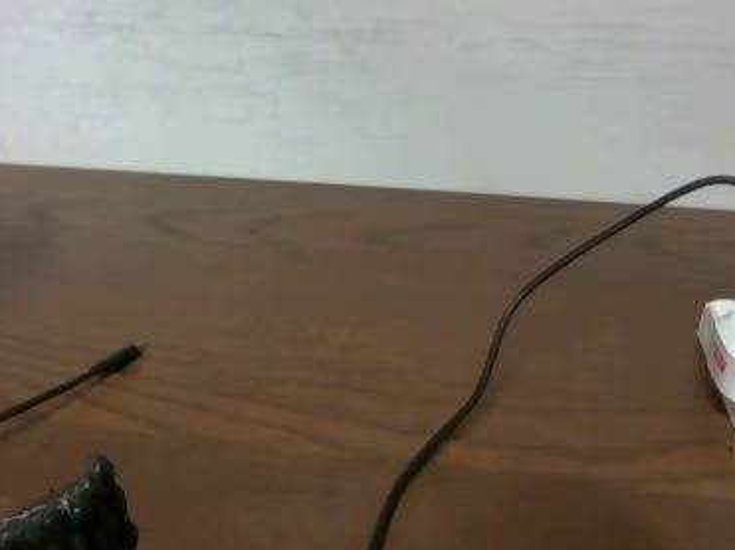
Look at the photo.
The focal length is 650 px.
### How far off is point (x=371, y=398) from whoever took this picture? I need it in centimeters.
36.7 centimeters

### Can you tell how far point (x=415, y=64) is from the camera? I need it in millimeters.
574 millimeters

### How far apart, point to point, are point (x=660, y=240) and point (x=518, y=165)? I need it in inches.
5.9 inches

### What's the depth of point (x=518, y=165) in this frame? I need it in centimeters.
59.7 centimeters

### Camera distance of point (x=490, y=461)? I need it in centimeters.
32.0 centimeters

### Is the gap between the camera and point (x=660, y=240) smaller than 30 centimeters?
nope

